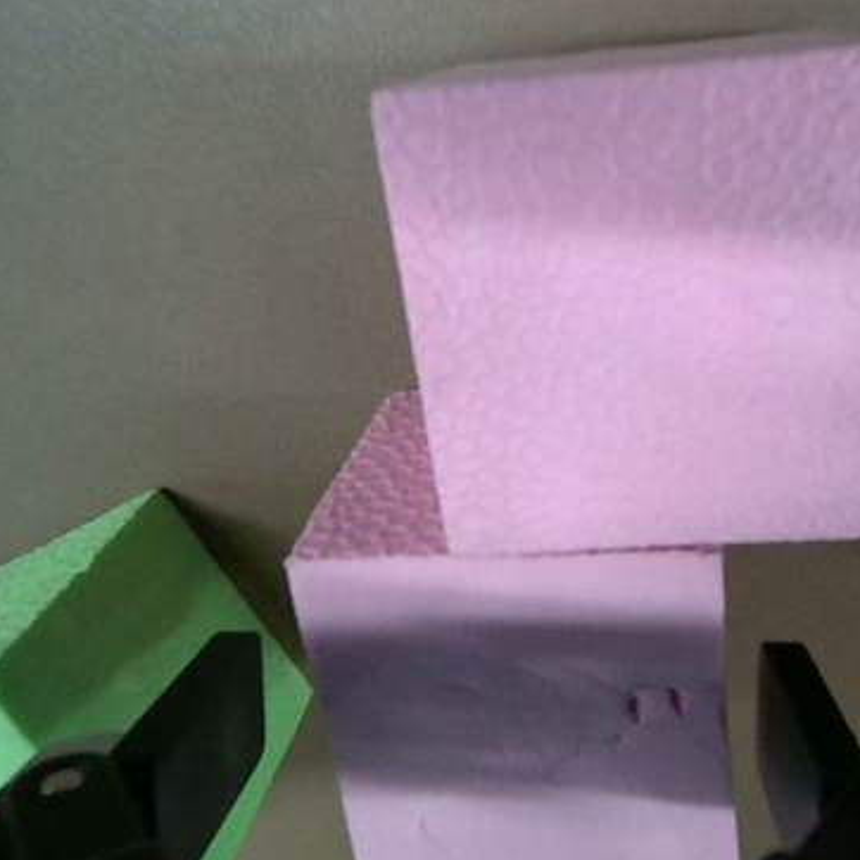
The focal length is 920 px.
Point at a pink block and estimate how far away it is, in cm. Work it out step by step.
Pixel: (526, 704)
Endpoints: (312, 658), (720, 635)
Size in the image = √((720 - 312)² + (658 - 635)²) = 409 px
True size ≈ 5.8 cm
Depth = focal length × true size / size in the image = 920 × 5.8 / 409 = 13.0 cm
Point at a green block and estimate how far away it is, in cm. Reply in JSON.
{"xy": [51, 649], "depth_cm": 15.7}
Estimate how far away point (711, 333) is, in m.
0.11
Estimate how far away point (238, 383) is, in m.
0.18
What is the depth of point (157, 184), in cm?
17.2
